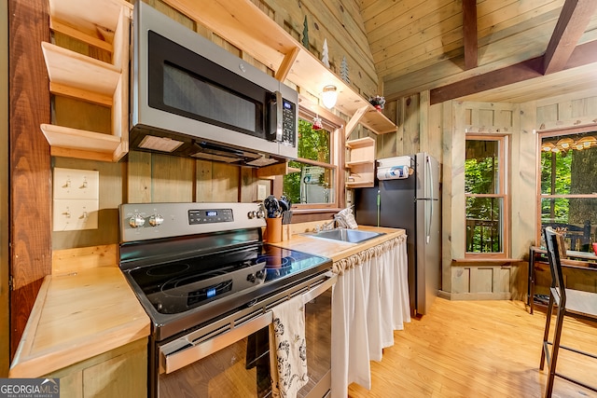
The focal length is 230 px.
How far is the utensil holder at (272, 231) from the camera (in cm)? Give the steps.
Opposite edges: (273, 217), (273, 243)
True size ≈ 17.2 cm
Size in pixels = 243 − 217 = 26 px
Depth = focal length × true size ÷ size in pixels = 230 × 17.2 ÷ 26 = 152.2 cm
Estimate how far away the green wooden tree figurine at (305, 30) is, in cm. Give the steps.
Opposite edges: (305, 15), (306, 48)
True size ≈ 25.6 cm
Size in pixels = √((306 − 305)² + (48 − 15)²) = 33 px
Depth = focal length × true size ÷ size in pixels = 230 × 25.6 ÷ 33 = 178.4 cm
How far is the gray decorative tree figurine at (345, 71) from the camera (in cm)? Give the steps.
Opposite edges: (343, 56), (345, 82)
True size ≈ 24.9 cm
Size in pixels = √((345 − 343)² + (82 − 56)²) = 26 px
Depth = focal length × true size ÷ size in pixels = 230 × 24.9 ÷ 26 = 220.3 cm
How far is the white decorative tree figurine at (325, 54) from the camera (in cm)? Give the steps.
Opposite edges: (325, 38), (327, 67)
True size ≈ 24.5 cm
Size in pixels = √((327 − 325)² + (67 − 38)²) = 29 px
Depth = focal length × true size ÷ size in pixels = 230 × 24.5 ÷ 29 = 194.3 cm
